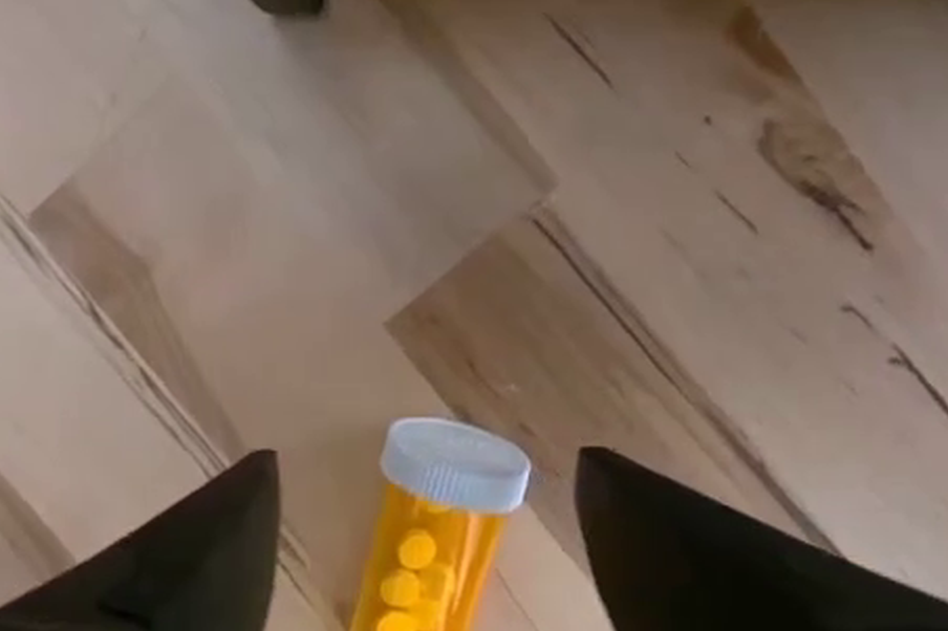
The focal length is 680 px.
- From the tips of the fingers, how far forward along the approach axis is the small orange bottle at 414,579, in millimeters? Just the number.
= 10
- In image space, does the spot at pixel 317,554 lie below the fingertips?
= yes
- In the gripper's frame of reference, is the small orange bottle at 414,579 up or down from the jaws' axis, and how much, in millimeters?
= down 29
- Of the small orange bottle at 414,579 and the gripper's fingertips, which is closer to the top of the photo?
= the gripper's fingertips
